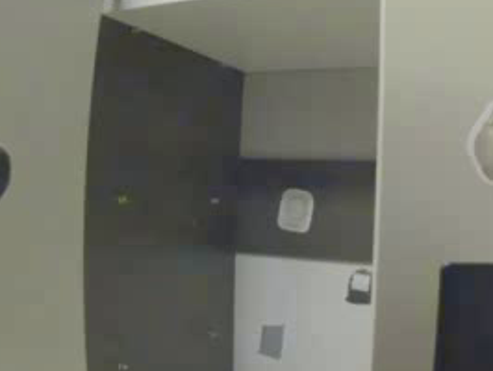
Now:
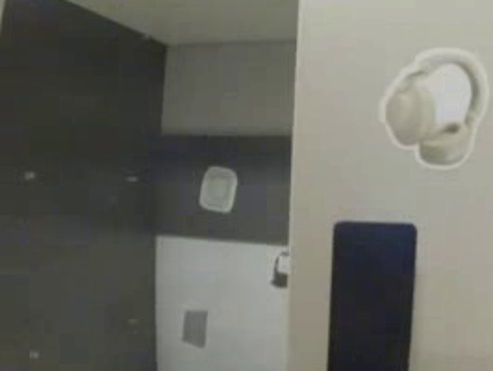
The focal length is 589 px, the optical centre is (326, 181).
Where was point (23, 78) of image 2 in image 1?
[114, 109]
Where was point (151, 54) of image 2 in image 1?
[229, 82]
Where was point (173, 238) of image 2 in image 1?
[251, 256]
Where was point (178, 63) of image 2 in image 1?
[255, 90]
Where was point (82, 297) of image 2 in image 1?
[168, 313]
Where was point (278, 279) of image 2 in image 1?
[354, 296]
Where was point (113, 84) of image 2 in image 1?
[197, 112]
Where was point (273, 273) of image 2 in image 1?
[348, 290]
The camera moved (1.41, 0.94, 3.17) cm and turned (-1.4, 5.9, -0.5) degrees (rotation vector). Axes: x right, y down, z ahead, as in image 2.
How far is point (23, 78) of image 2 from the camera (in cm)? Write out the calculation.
In image 1: (114, 109)
Lens distortion: too large to triangulate
Depth: about 40.6 cm
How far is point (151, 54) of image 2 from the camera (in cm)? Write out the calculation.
In image 1: (229, 82)
Lens distortion: too large to triangulate
Depth: about 59.8 cm
